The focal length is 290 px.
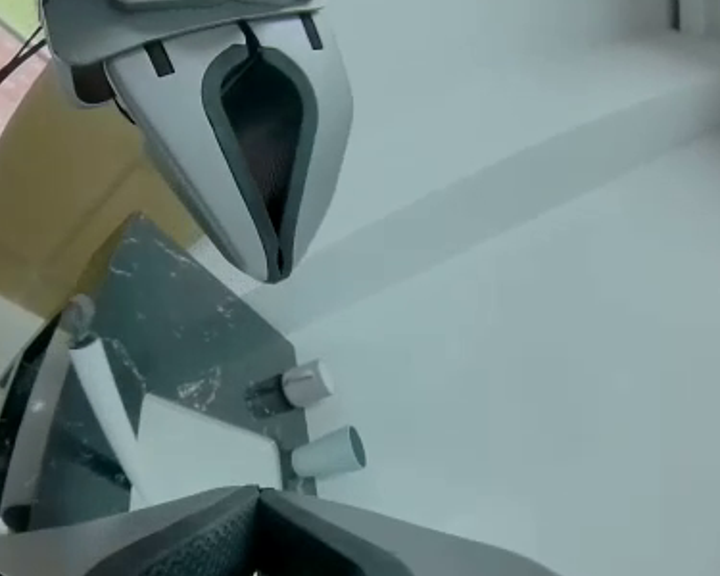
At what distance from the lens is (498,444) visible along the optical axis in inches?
21.25

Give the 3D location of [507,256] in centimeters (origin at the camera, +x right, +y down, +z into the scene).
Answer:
(37.7, -8.6, 76.2)

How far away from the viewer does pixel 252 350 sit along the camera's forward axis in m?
0.607

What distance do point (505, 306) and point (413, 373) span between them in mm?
266

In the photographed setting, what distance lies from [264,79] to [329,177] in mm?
50

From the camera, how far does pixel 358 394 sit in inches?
27.34

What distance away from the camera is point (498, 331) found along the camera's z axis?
2.202 ft

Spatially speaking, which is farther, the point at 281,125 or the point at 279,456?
the point at 279,456

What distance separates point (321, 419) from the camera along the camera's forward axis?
2.233ft

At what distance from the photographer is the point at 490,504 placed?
18.73 inches

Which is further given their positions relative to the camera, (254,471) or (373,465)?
(373,465)

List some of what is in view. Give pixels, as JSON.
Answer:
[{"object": "handle", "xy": [104, 394]}]

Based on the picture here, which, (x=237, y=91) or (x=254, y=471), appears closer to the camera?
(x=237, y=91)

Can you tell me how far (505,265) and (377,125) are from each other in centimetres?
58.1

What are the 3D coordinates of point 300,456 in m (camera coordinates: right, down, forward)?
(-0.107, 0.346, 0.531)

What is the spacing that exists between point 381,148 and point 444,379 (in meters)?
0.648

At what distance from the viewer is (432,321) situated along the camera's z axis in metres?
0.741

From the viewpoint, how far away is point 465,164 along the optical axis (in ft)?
2.280
